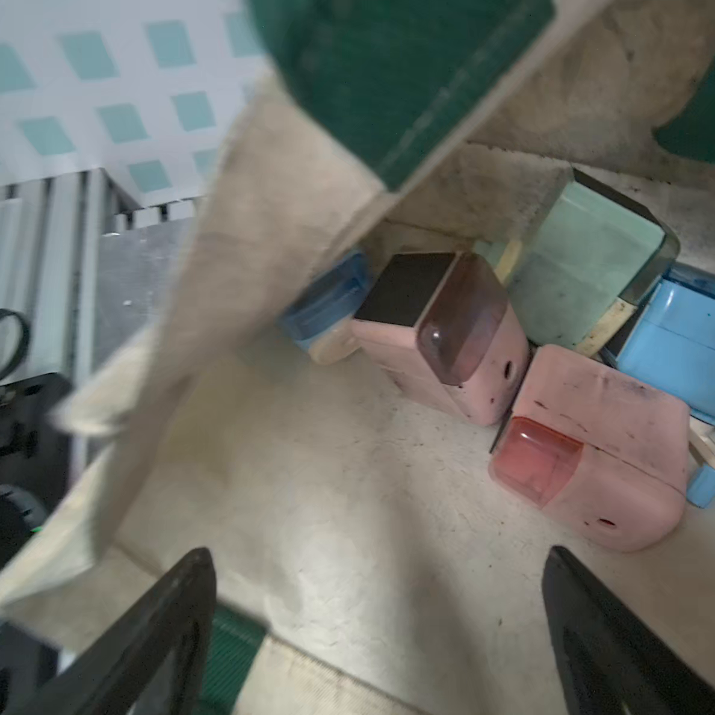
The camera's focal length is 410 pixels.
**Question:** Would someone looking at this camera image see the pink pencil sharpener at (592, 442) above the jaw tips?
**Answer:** yes

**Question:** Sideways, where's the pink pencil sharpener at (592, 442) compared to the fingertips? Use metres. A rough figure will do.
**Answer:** 0.09 meters to the right

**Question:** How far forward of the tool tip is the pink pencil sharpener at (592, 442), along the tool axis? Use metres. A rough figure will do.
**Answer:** 0.08 meters

